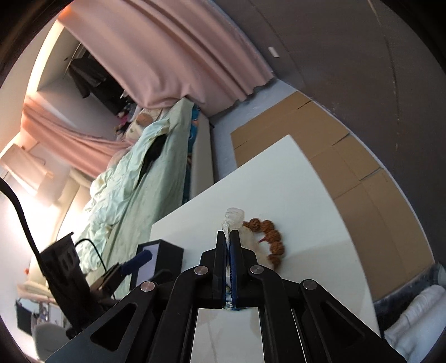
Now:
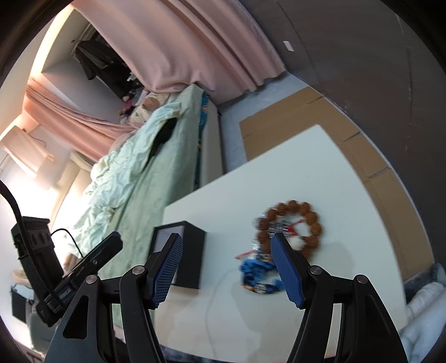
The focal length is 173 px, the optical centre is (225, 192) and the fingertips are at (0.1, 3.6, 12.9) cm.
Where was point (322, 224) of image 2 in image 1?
[283, 243]
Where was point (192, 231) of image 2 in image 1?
[168, 249]
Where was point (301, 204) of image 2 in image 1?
[263, 222]
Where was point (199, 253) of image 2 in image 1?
[176, 269]
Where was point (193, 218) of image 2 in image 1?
[174, 235]
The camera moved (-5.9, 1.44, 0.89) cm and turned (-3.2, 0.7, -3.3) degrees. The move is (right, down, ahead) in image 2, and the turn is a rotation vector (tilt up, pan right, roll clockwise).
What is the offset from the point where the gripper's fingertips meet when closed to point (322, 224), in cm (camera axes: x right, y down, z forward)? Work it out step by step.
Same point in image 1: (283, 243)
Lens distortion: too large to triangulate
Estimated depth: about 20.3 cm
Right of the camera: about 13.1 cm
Down from the camera: about 4.4 cm
From the fingertips = (right, down, depth) - fingertips = (13.1, 4.4, 20.3) - (0.1, 3.6, 12.9) = (13.0, 0.8, 7.4) cm
Would the fingertips close on that exact spot? no
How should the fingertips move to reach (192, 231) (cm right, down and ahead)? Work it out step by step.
Same point in image 1: (168, 249)
Lens distortion: too large to triangulate
Estimated depth: about 30.0 cm
Right of the camera: about -5.9 cm
Down from the camera: about 7.0 cm
From the fingertips = (right, down, depth) - fingertips = (-5.9, 7.0, 30.0) - (0.1, 3.6, 12.9) = (-6.0, 3.4, 17.1) cm
Would the fingertips close on that exact spot? no
